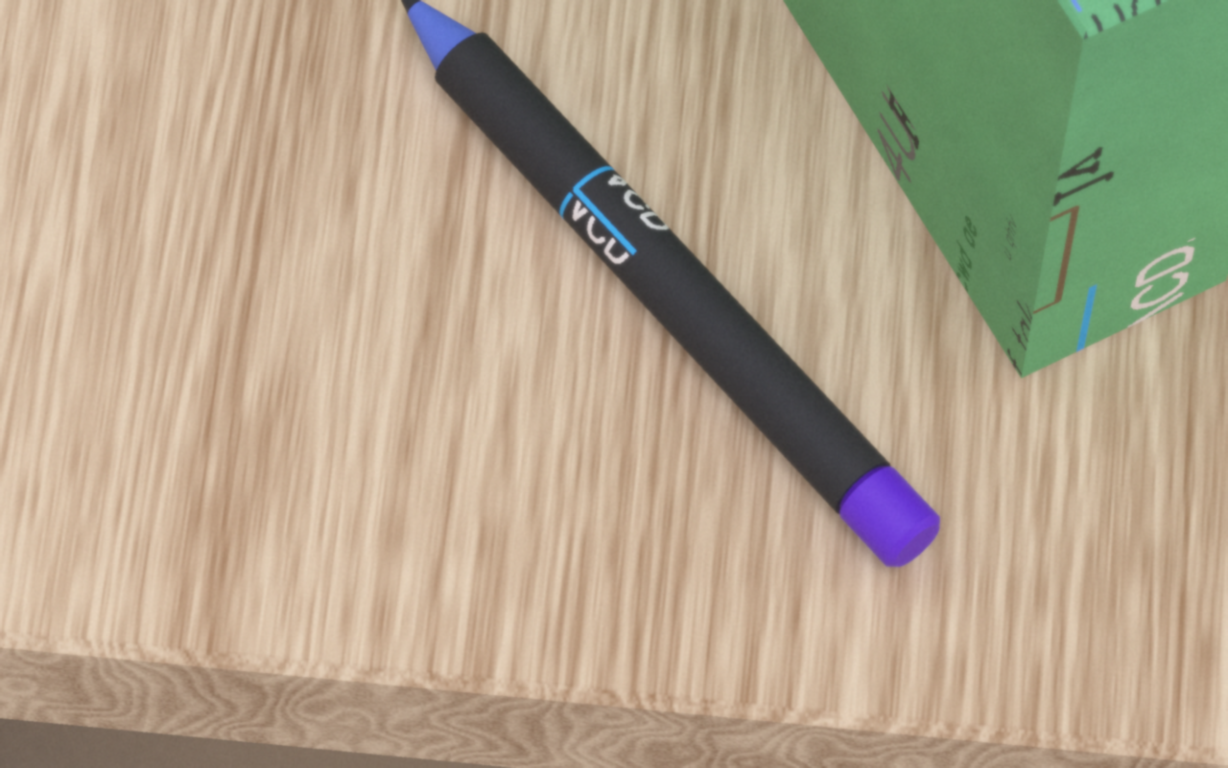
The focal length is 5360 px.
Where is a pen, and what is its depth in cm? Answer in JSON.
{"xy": [677, 289], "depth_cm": 77.7}
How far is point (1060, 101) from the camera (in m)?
0.714
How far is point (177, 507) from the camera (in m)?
0.772
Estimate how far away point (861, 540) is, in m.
0.771
